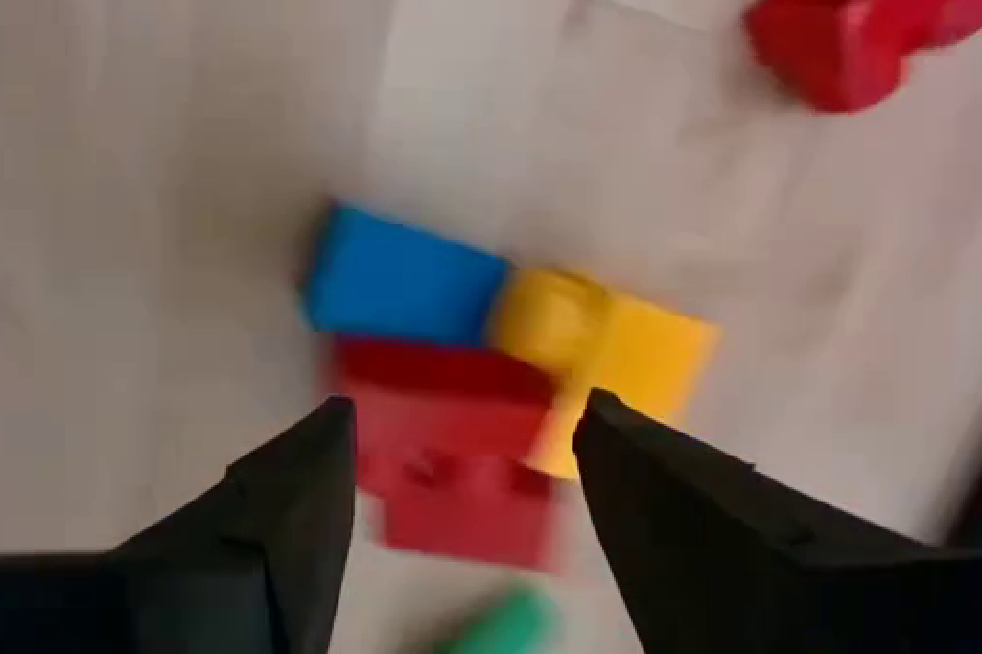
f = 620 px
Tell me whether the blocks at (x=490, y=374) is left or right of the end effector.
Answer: right
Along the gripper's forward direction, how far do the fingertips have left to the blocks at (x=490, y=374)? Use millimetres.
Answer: 54 millimetres
